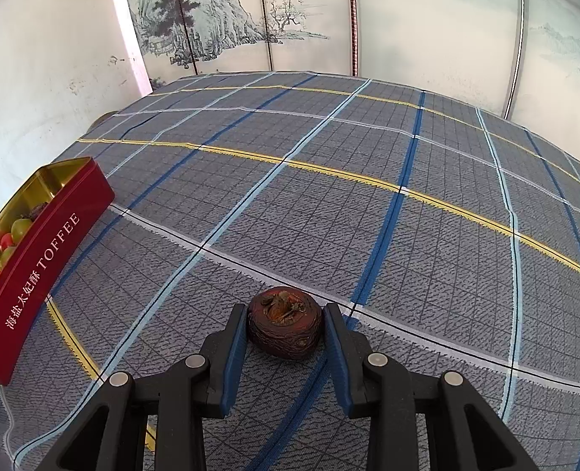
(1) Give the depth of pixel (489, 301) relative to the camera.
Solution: approx. 12.0 centimeters
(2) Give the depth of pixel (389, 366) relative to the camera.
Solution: approx. 7.1 centimeters
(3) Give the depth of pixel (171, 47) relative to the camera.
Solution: approx. 109.1 centimeters
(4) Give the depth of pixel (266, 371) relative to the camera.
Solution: approx. 11.0 centimeters
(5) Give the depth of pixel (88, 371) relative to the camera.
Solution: approx. 10.7 centimeters
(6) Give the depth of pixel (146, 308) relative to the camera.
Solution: approx. 13.8 centimeters
